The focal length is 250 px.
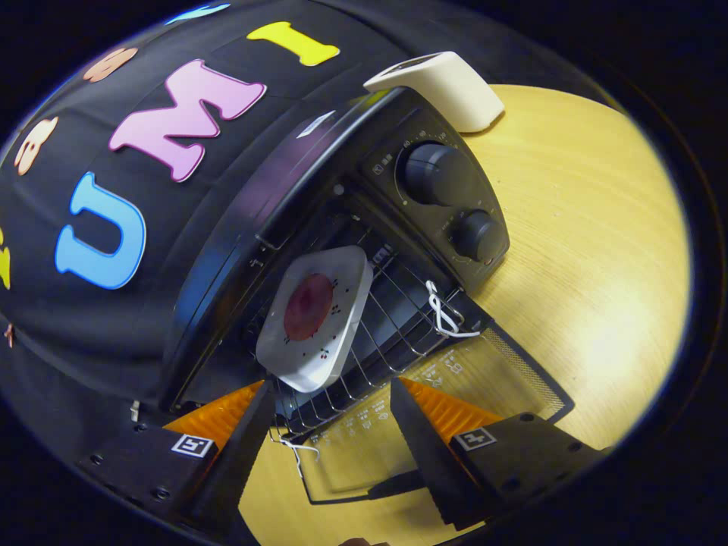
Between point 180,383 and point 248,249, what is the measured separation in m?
0.128

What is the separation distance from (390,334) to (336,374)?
6.3 cm

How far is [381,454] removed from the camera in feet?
0.583

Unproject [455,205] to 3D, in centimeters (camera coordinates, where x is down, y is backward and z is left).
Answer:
(-4.5, -13.3, -5.4)

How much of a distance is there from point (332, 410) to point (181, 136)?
70.2 cm

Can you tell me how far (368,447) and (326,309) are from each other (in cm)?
17.0

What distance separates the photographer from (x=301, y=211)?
0.101 metres

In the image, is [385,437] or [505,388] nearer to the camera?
[505,388]

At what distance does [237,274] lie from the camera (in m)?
0.103

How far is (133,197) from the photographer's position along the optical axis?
0.389 meters

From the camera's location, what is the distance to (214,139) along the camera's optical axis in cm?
44.0

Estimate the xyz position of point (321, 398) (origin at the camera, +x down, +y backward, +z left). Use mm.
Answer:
(139, -209, 37)

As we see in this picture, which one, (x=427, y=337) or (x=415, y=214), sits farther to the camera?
(x=427, y=337)

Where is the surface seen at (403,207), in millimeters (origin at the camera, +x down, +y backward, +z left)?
(-38, -122, -21)

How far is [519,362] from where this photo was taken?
0.529ft

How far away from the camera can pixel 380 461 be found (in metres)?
0.173

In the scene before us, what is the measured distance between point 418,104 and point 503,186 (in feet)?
0.708

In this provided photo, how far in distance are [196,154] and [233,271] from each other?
58.4cm

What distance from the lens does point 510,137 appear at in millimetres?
269

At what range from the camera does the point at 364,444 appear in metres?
0.195

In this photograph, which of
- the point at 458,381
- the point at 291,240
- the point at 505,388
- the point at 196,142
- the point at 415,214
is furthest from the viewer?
the point at 196,142

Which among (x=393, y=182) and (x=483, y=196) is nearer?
(x=393, y=182)

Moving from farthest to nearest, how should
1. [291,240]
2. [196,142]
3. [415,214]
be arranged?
1. [196,142]
2. [415,214]
3. [291,240]
